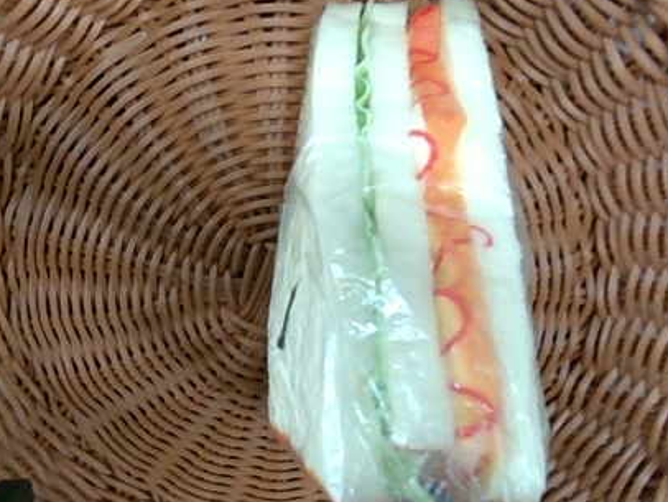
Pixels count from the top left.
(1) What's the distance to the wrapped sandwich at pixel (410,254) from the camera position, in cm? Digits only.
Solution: 14.5
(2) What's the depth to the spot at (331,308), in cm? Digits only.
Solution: 14.1
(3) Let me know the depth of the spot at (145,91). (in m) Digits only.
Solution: 0.220
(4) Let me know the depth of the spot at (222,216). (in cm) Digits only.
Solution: 23.1
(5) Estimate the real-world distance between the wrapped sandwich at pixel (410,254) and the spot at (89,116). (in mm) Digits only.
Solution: 136
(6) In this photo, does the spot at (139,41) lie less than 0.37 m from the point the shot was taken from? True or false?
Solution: true
